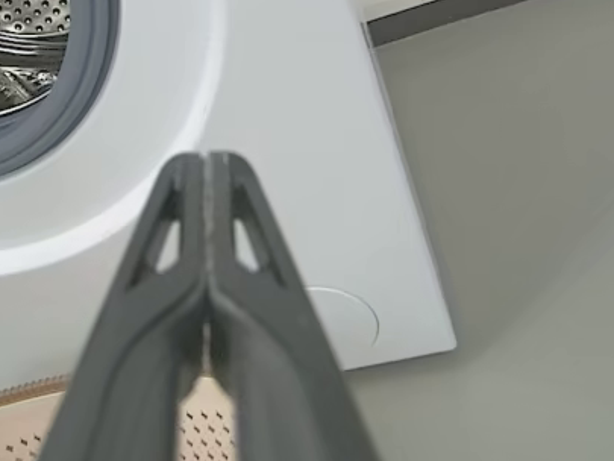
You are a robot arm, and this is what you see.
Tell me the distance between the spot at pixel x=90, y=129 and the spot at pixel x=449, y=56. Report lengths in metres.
0.659
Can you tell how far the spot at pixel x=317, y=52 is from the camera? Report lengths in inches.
18.6
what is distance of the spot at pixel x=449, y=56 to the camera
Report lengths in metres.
1.055
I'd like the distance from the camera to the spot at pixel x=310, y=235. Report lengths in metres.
0.578
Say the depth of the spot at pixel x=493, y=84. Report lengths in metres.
0.985
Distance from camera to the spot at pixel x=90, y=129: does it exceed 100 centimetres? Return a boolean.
false
